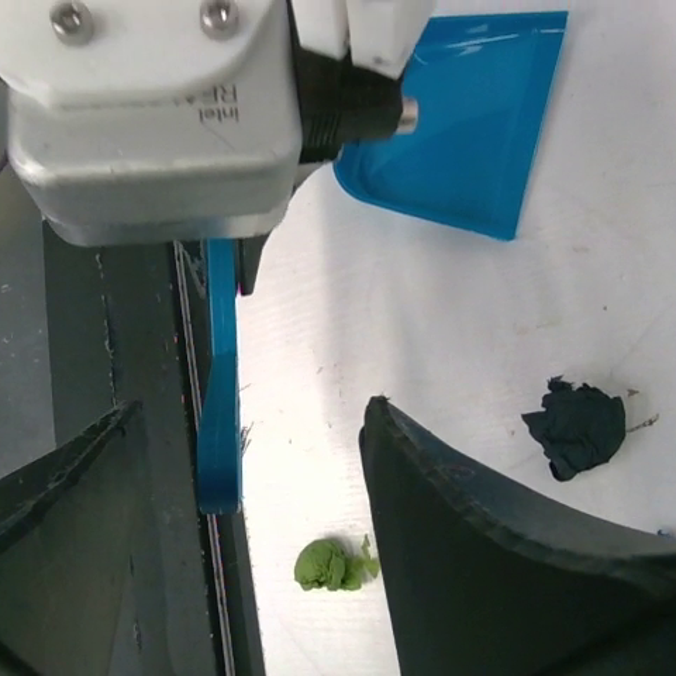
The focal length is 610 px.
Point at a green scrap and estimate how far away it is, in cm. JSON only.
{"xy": [330, 571], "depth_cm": 33.9}
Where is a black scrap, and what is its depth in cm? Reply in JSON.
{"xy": [579, 426], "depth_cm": 28.5}
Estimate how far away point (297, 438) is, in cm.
38.5
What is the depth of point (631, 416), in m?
0.297
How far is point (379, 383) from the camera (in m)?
0.363
